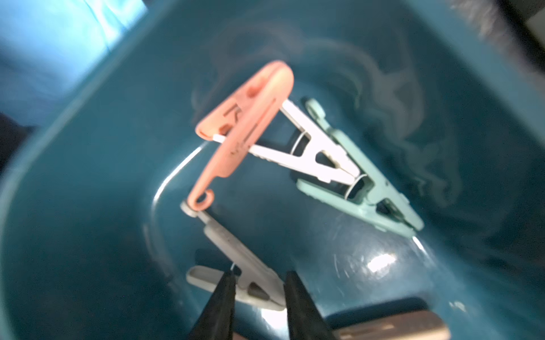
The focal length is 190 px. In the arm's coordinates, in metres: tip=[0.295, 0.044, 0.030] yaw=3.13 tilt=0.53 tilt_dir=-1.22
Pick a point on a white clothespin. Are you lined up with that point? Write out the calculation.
White clothespin: pixel (260, 286)
Going straight down, the gripper lands at: (269, 264)
Offset right in the image ~ -0.005 m
Offset up in the image ~ -0.009 m
Image right, in the arm's axes = (cos(yaw), sin(yaw)) = (cos(3.13), sin(3.13)) = (-1.000, 0.012)
Image up, in the arm's axes = (-sin(yaw), cos(yaw)) = (-0.012, -1.000)
Move = offset right * image right + offset up * image up = -0.005 * (-1.000, 0.012) + (-0.009) * (-0.012, -1.000) = (0.005, 0.009) m
Target = tip + move = (0.295, 0.044) + (0.005, 0.009) = (0.300, 0.053) m
Distance to move = sqrt(0.005**2 + 0.009**2) = 0.010 m
Lined up (within 0.02 m)? 0.010 < 0.02, so yes
